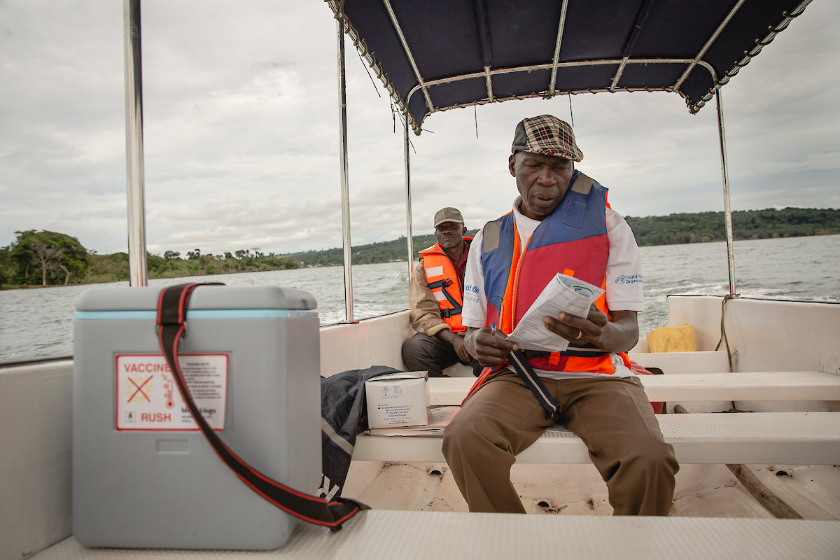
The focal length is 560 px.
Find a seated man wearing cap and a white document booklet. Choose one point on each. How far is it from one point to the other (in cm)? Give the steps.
Seated man wearing cap: pixel (571, 374), depth ≈ 160.4 cm
White document booklet: pixel (553, 306), depth ≈ 137.5 cm
Difference in the image plane ≈ 23.3 cm
Depth difference = 160.4 − 137.5 = 22.9 cm
Straight-line distance = √(difference in the image plane² + depth difference²) = √(23.3² + 22.9²) = 32.7 cm
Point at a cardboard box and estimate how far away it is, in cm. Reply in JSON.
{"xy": [397, 400], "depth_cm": 163.7}
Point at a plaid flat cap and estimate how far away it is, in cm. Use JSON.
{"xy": [546, 138], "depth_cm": 168.7}
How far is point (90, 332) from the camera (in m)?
0.946
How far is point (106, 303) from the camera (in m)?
0.946
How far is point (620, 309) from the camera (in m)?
1.626
